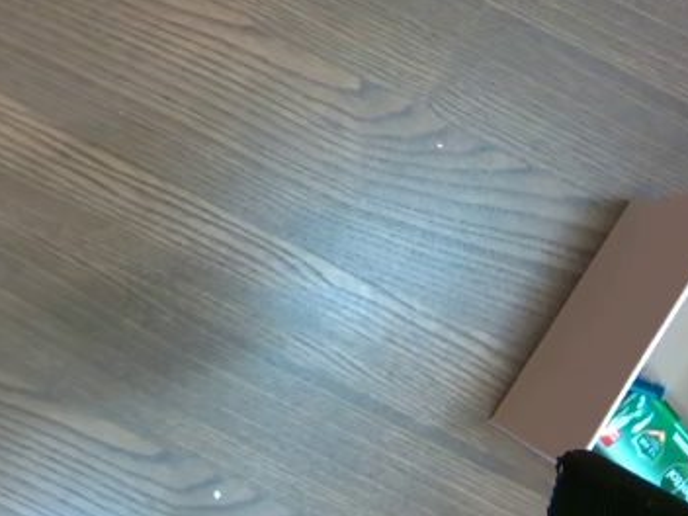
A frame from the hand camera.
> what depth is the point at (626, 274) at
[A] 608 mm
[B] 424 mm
B
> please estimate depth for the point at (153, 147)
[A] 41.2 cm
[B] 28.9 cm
A
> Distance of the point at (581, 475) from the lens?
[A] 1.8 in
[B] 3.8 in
B
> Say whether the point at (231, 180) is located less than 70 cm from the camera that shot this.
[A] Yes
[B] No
A
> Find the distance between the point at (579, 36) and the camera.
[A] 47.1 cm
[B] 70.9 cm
A
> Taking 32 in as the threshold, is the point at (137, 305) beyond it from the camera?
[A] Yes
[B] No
B
